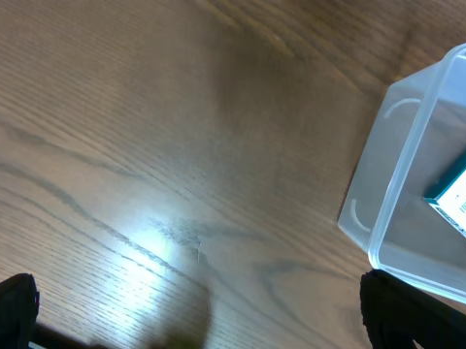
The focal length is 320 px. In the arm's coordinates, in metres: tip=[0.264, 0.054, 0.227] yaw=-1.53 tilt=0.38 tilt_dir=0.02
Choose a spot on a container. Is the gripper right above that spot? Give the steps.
Container: pixel (447, 105)
Going straight down, the gripper lands at: (205, 190)
Error right in the image: about 0.248 m
Error up in the image: about 0.094 m
Image right, in the arm's axes = (cos(yaw), sin(yaw)) = (cos(-1.53), sin(-1.53)) = (0.041, -0.999)
Image up, in the arm's axes = (-sin(yaw), cos(yaw)) = (0.999, 0.041)
Move = error right * image right + error up * image up = 0.248 * (0.041, -0.999) + 0.094 * (0.999, 0.041) = (0.104, -0.244) m
Target = tip + move = (0.264, 0.054) + (0.104, -0.244) = (0.368, -0.190) m
Distance to move = sqrt(0.104^2 + (-0.244)^2) = 0.265 m
Lined up (within 0.02 m)? 0.265 >= 0.02, so no
